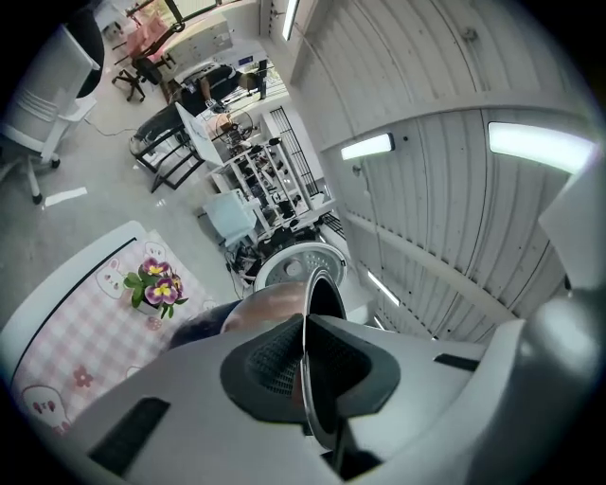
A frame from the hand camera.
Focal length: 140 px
Taking depth into account, pixel (268,173) and pixel (389,259) are 3.45 m apart.
The distance from the camera to pixel (212,202) is 1.77 m.
The camera's distance to pixel (246,161) comes out to 3.07 m.
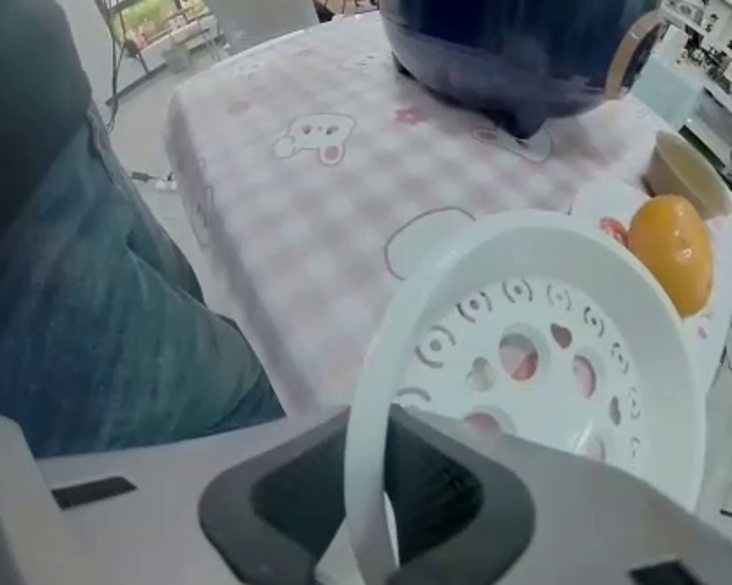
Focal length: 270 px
Taking depth into account, pixel (457,245) and pixel (549,335) are 0.08 m apart.
The distance from the camera to the tray at (558,351) is 0.14 m.
The camera's distance to pixel (457,245) comes out to 0.12 m.
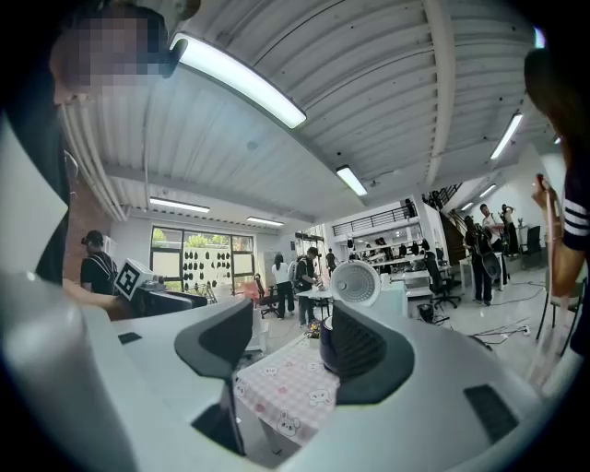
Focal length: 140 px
Taking depth into account, the dark cooker at (325,348) and pixel (253,116) are 2.07 m apart.
The distance from the camera to the dark cooker at (325,348) is 0.47 m.
The camera's distance to pixel (311,295) comes out to 2.15 m.
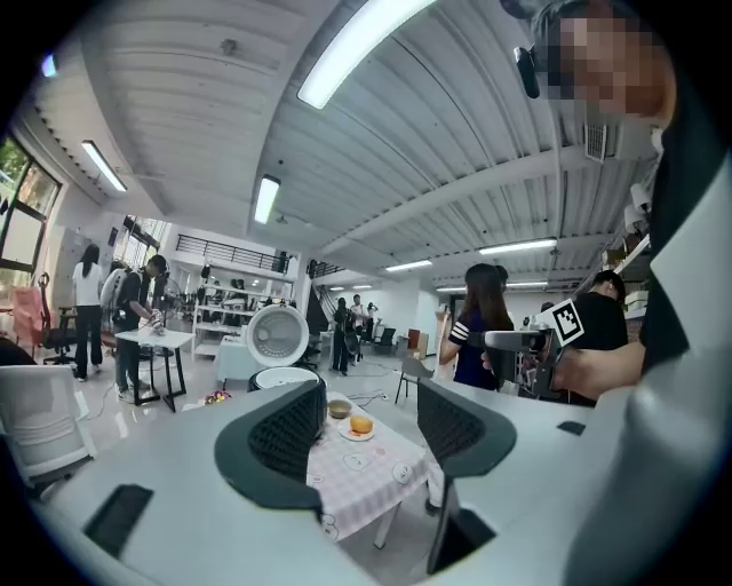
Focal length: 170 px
Taking depth into account, pixel (348,389) and pixel (326,353) are 1.36 m apart.
The distance from the camera to pixel (400,157) is 1.54 m.
The camera's distance to the lid at (279,335) comes out to 0.69 m.
